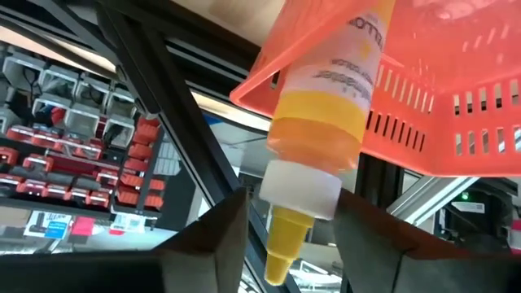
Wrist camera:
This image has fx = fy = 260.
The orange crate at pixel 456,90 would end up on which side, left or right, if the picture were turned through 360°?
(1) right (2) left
(1)
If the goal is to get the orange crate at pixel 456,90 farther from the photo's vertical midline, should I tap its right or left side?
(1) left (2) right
(1)
